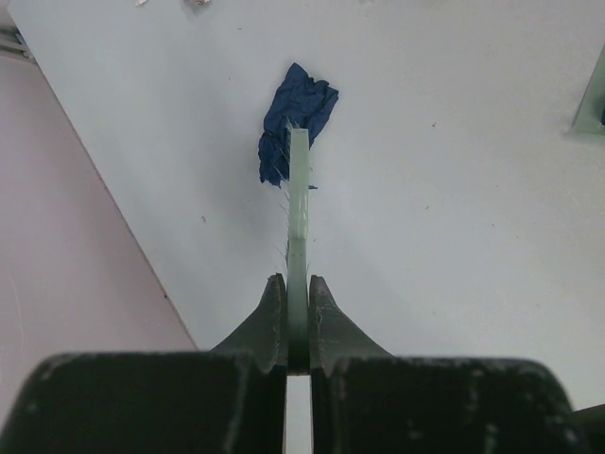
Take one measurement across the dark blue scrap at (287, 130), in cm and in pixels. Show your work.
Real size ≈ 10.5 cm
Edges: (260, 178), (315, 82)
Size in pixels = √((315 - 260)² + (178 - 82)²) = 111 px
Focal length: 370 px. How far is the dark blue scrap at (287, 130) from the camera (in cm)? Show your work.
Distance = focal length · real size / size in pixels = 370 · 10.5 / 111 = 35.0 cm
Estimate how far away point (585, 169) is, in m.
0.286
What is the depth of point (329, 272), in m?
0.379
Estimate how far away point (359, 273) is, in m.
0.370
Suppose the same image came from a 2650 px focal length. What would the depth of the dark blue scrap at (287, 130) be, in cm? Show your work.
Distance = focal length · real size / size in pixels = 2650 · 10.5 / 111 = 250.7 cm
